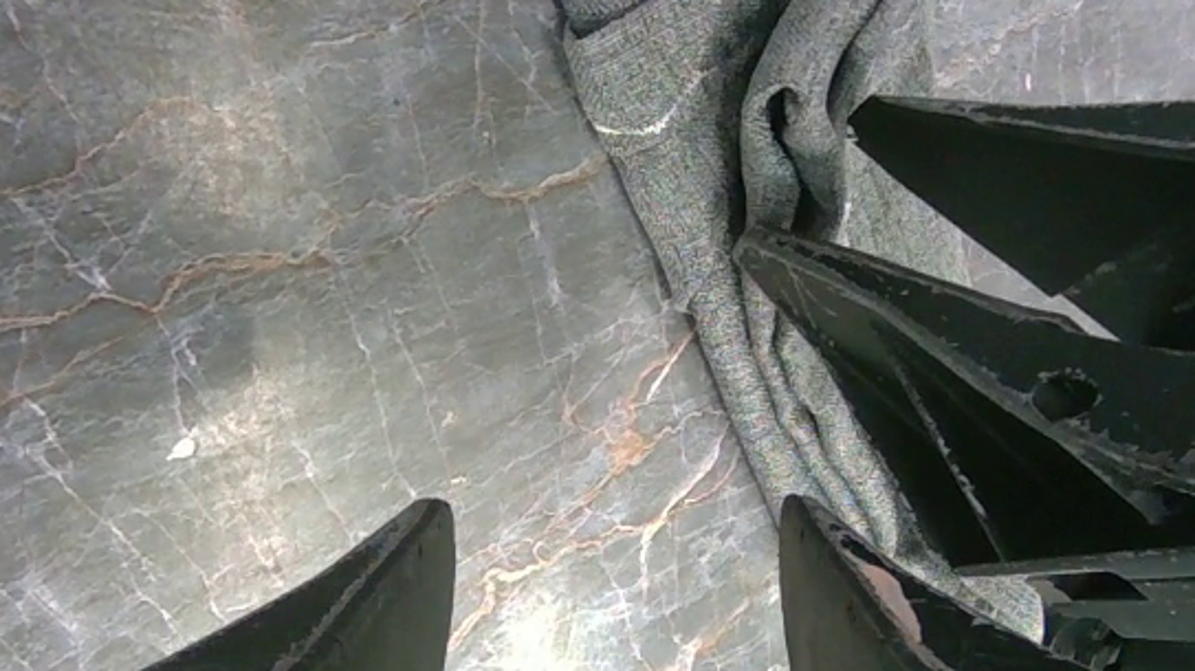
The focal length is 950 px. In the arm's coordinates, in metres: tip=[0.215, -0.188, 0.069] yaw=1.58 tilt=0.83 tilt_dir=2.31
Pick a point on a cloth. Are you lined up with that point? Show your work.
Cloth: pixel (742, 9)
Going straight down, the gripper lands at: (420, 406)
Offset right in the image ≈ 0.071 m
Offset up in the image ≈ 0.075 m
Image right, in the arm's axes = (cos(yaw), sin(yaw)) = (cos(1.58), sin(1.58)) = (-0.009, 1.000)
Image up, in the arm's axes = (-sin(yaw), cos(yaw)) = (-1.000, -0.009)
Move = offset right * image right + offset up * image up = 0.071 * (-0.009, 1.000) + 0.075 * (-1.000, -0.009) = (-0.076, 0.070) m
New position = tip + move = (0.215, -0.188) + (-0.076, 0.070) = (0.139, -0.118) m
Length of the move = sqrt((-0.076)^2 + 0.070^2) = 0.103 m
Lined up (within 0.02 m)? 0.103 >= 0.02, so no
